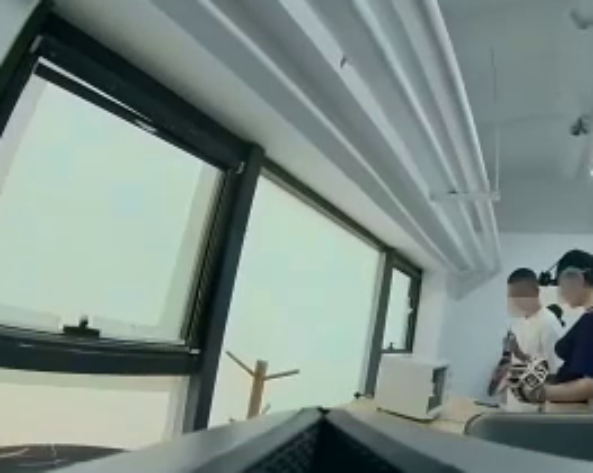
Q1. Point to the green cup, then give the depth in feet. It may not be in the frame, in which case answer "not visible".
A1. not visible

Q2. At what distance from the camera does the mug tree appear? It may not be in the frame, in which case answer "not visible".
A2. 1.9 ft

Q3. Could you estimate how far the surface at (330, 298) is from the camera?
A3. 6.9 ft

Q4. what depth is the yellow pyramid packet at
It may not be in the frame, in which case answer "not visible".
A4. not visible

